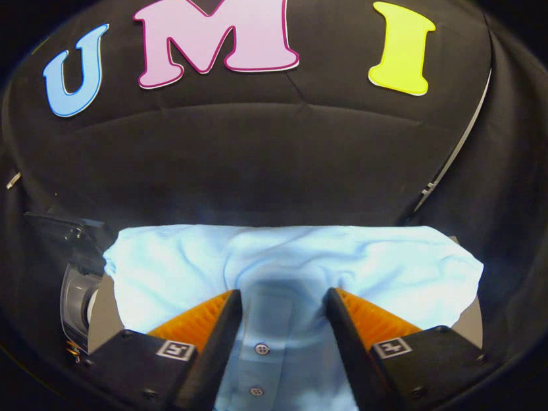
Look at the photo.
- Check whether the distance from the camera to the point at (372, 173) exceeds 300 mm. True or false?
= True
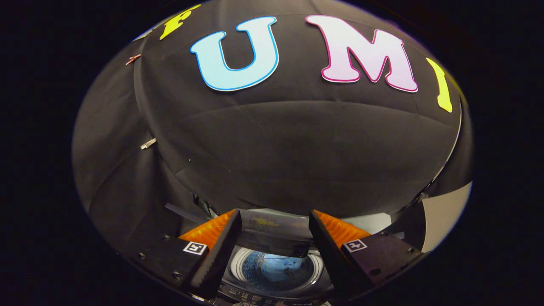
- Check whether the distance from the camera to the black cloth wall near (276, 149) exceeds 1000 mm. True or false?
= False
